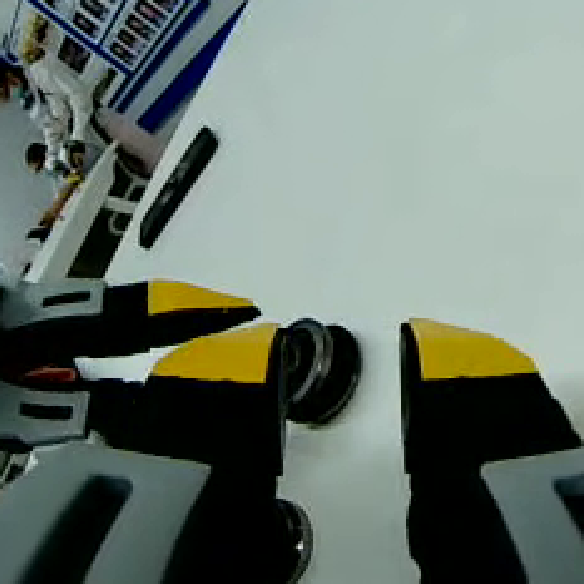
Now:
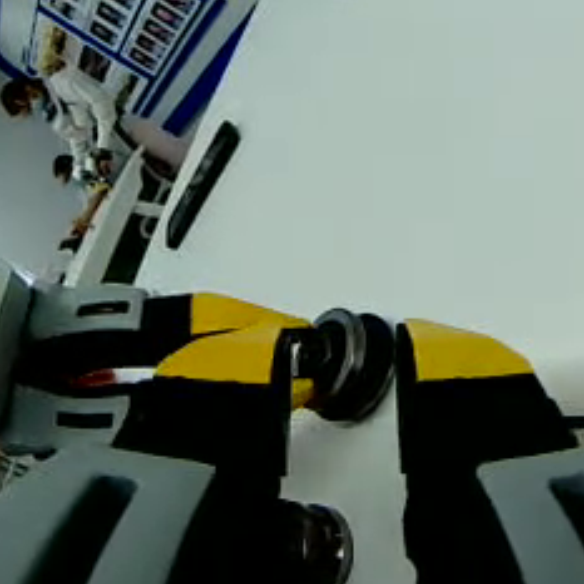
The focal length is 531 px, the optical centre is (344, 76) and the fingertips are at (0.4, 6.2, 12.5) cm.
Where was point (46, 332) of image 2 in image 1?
[13, 322]
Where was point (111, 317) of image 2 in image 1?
[73, 306]
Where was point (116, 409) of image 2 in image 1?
[76, 403]
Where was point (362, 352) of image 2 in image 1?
[329, 361]
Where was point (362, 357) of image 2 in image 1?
[328, 364]
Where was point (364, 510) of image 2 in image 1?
[334, 505]
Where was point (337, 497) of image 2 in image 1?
[300, 492]
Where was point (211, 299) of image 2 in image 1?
[166, 286]
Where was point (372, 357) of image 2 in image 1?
[337, 365]
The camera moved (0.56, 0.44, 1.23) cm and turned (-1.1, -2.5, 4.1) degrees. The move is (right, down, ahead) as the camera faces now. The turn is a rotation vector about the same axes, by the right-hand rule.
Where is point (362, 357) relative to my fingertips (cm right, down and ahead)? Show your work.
Same point in image 1: (328, 364)
Lens distortion: too large to triangulate
Depth ≈ 16.6 cm
Right of the camera ≈ 0.6 cm
Down from the camera ≈ 9.7 cm
From the fingertips = (right, down, depth) - fingertips = (0.6, 9.7, 16.6) - (0.4, 6.2, 12.5) = (0.2, 3.5, 4.1) cm
Between the fingers? no
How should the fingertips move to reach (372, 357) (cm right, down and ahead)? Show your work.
Same point in image 1: (337, 365)
Lens distortion: too large to triangulate
Depth ≈ 16.7 cm
Right of the camera ≈ 1.0 cm
Down from the camera ≈ 9.8 cm
From the fingertips = (right, down, depth) - fingertips = (1.0, 9.8, 16.7) - (0.4, 6.2, 12.5) = (0.6, 3.6, 4.2) cm
Between the fingers? no
